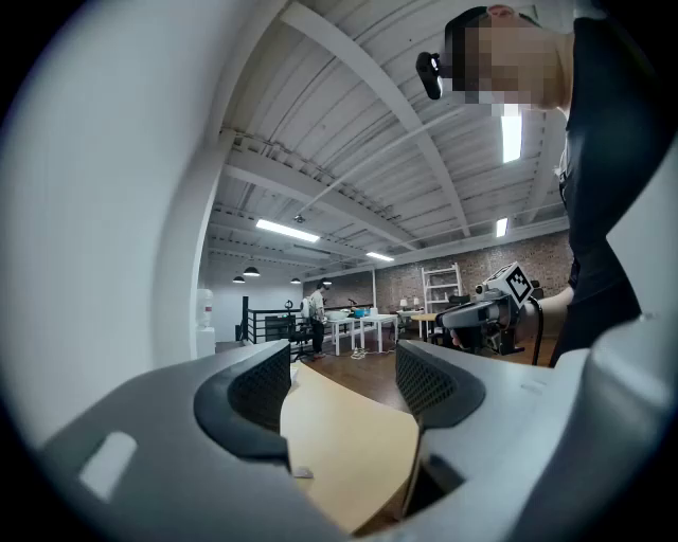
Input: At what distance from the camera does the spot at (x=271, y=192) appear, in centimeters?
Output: 241.8 centimeters
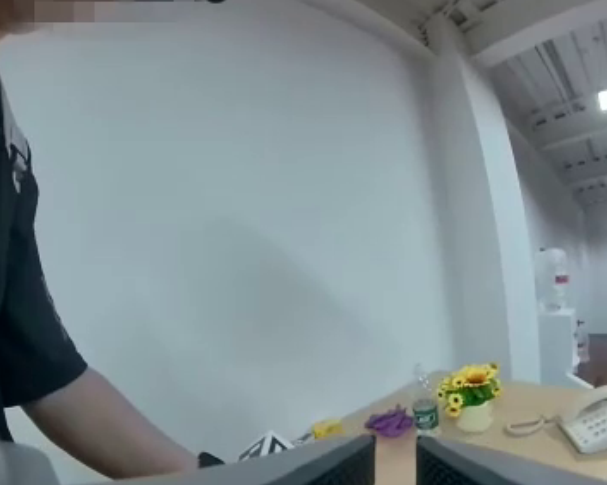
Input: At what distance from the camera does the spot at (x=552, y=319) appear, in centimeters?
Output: 114.9 centimeters
